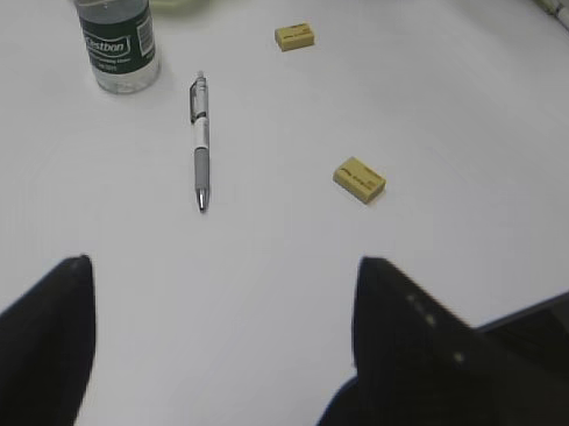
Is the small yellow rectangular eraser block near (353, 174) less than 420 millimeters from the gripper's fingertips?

yes

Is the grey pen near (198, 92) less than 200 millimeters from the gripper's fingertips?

no

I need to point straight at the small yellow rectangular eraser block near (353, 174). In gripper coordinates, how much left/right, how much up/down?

102 millimeters to the right, 101 millimeters down

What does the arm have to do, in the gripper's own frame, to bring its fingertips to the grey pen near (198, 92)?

15 millimeters to the left, 62 millimeters down, 374 millimeters forward

